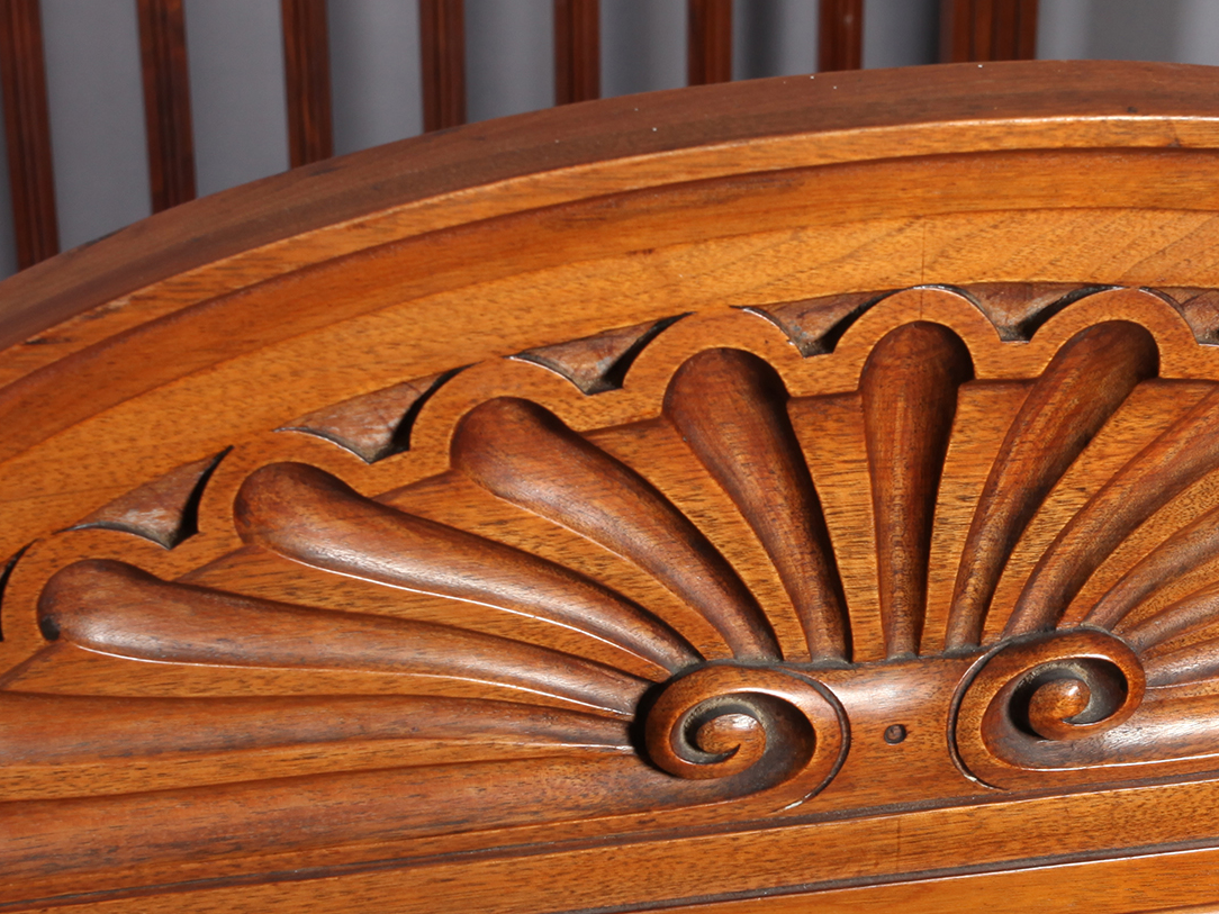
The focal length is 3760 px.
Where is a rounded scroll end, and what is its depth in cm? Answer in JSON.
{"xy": [743, 730], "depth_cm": 102.1}
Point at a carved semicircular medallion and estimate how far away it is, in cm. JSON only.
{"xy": [819, 603], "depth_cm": 102.1}
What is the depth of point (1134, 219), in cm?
99.0
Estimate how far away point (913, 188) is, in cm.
97.3
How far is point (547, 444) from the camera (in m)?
1.00
